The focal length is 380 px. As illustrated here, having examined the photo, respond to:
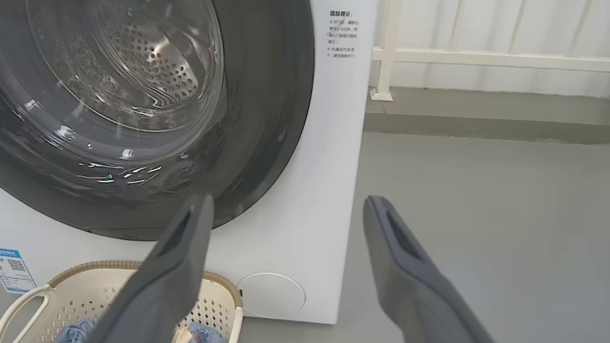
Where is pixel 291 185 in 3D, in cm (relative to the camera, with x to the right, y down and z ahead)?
(-1.8, 1.7, 47.4)

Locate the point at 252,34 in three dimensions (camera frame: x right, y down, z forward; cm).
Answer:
(-4.8, -12.4, 33.7)

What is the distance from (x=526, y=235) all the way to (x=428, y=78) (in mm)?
705

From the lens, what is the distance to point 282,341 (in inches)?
24.35

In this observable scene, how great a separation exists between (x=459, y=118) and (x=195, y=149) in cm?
101.9

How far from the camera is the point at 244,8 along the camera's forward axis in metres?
0.326

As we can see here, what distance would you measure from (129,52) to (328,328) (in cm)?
50.9

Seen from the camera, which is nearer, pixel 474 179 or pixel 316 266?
pixel 316 266

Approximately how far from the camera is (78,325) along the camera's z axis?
52.0 centimetres

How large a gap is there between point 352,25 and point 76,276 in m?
0.505

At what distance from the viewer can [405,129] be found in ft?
4.205

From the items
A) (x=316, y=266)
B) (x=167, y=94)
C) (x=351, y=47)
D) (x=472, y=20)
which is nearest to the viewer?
(x=351, y=47)

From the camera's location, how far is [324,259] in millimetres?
541

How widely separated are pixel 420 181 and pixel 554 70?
2.486 feet

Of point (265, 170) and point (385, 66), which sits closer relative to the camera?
point (265, 170)

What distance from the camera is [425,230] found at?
34.07 inches

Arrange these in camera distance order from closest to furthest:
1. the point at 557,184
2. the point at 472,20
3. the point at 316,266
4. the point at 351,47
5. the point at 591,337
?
the point at 351,47 < the point at 316,266 < the point at 591,337 < the point at 557,184 < the point at 472,20

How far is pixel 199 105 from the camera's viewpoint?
453mm

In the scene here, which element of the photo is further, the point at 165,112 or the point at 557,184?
the point at 557,184

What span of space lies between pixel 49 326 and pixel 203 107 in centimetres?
36.8

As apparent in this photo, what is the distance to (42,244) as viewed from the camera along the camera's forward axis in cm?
55.5

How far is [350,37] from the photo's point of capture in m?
0.374

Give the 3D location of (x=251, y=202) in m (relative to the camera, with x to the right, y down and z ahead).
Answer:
(-0.060, 0.034, 0.429)
